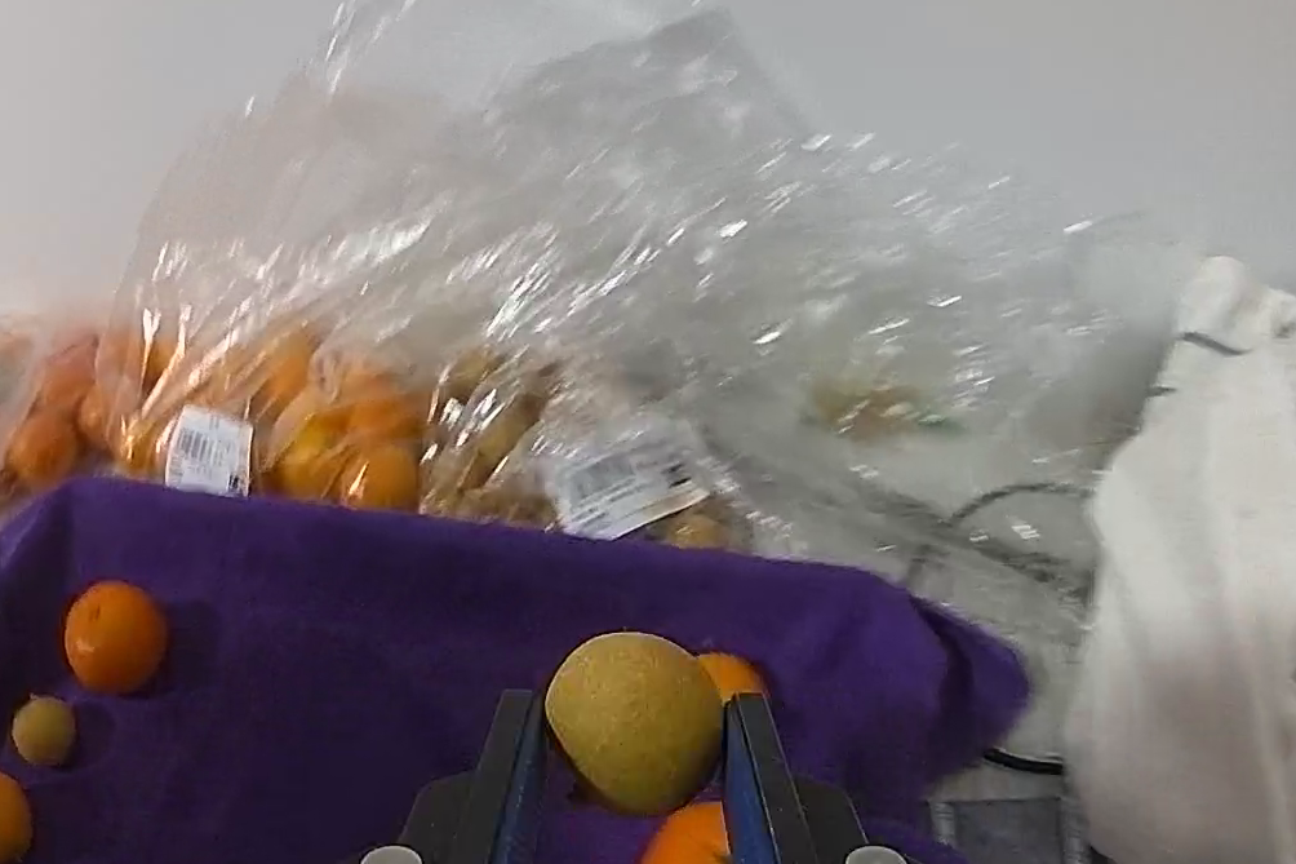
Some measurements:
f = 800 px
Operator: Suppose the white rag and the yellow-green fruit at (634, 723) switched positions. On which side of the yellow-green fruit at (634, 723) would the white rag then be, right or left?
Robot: Left
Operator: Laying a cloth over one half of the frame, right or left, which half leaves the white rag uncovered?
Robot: Left
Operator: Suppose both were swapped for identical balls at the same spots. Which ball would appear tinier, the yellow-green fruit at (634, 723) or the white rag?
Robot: The white rag
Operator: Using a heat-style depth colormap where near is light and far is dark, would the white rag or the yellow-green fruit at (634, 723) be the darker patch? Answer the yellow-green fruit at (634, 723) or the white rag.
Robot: The white rag
